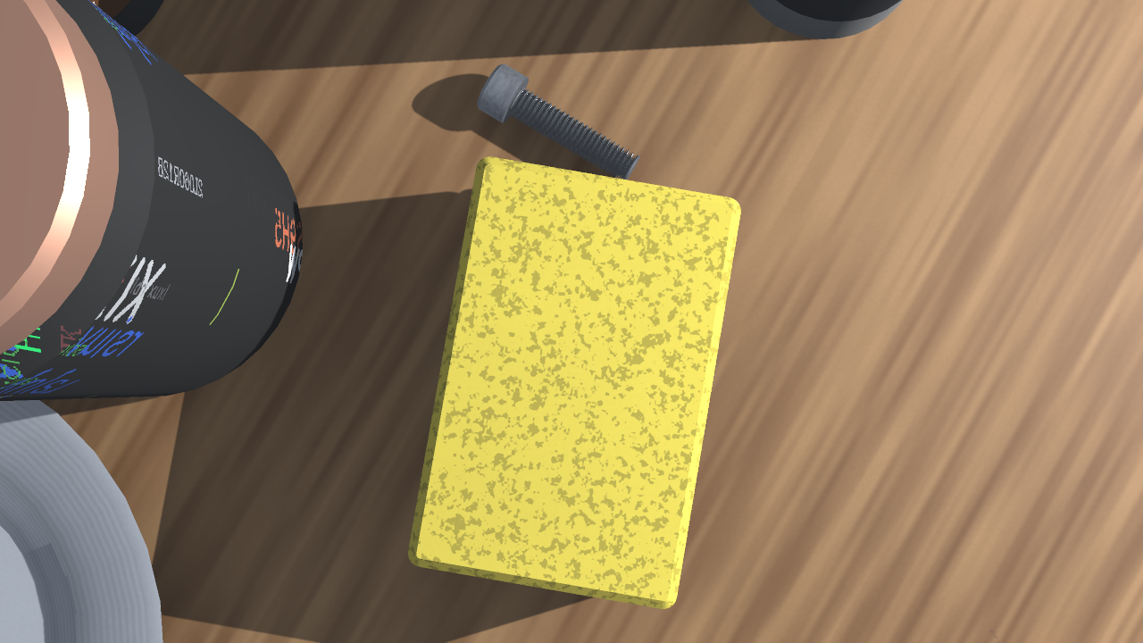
Question: Can I get the width of the sponge at [575, 382]?
a. 57 mm b. 32 mm c. 18 mm
Answer: a.

Question: What is the longest measurement of the sponge at [575, 382]?
a. 148 mm b. 87 mm
Answer: b.

Question: What's the distance to the bolt at [550, 121] from the camera position?
a. 290 mm b. 470 mm c. 179 mm
Answer: a.

